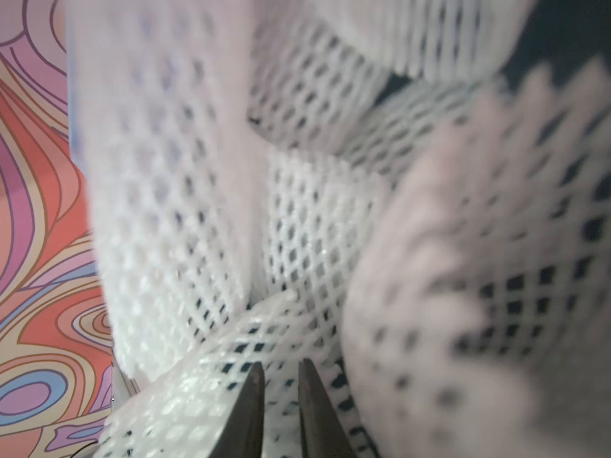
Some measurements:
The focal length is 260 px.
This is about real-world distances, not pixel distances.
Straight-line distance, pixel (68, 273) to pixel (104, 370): 23.7cm.
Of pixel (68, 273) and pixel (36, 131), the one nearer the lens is pixel (36, 131).
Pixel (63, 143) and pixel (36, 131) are 3.4cm apart.
